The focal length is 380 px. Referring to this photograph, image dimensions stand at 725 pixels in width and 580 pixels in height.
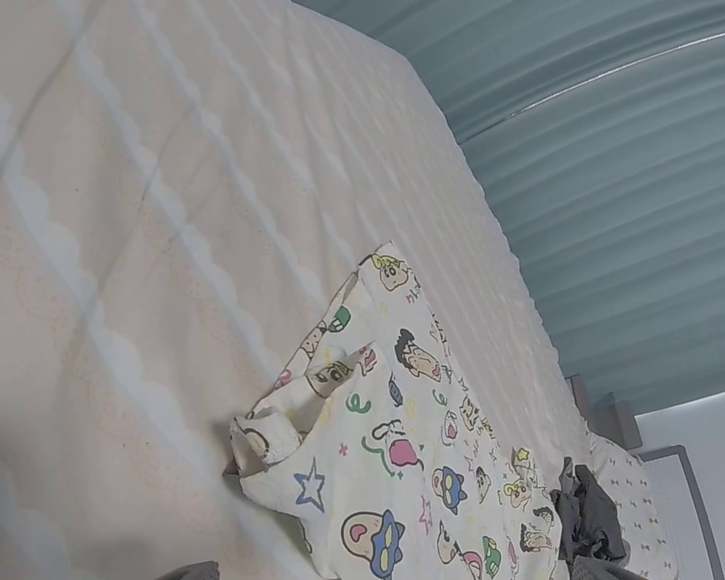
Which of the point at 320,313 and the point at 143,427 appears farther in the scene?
the point at 320,313

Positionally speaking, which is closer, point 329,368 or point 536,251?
point 329,368

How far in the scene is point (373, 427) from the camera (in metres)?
0.216

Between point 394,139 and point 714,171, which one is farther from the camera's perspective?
point 714,171

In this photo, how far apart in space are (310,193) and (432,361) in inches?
7.78

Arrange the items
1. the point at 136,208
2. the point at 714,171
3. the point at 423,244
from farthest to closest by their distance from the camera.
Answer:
1. the point at 714,171
2. the point at 423,244
3. the point at 136,208

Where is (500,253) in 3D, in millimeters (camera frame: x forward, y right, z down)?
(1085, 402, -117)

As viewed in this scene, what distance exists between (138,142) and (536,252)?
1.579 m

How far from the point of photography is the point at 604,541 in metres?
0.572

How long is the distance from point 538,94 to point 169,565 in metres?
1.606

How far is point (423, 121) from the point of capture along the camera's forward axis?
3.020 feet

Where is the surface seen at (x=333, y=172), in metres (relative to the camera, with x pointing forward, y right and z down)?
(0.399, -0.031, -0.123)

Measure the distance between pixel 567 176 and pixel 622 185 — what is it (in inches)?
8.84

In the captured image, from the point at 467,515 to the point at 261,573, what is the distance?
0.813 feet

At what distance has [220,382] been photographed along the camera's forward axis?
0.187 meters

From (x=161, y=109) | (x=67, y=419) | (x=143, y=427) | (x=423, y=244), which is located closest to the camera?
(x=67, y=419)

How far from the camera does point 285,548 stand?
0.163 meters

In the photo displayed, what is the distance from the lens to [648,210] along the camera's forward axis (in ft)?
4.236

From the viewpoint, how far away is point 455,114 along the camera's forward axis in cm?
140.7

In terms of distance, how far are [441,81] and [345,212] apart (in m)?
1.261

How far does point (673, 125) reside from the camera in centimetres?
113.0

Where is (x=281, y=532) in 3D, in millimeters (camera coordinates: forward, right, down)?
(167, -45, 123)

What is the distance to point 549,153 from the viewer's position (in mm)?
1353
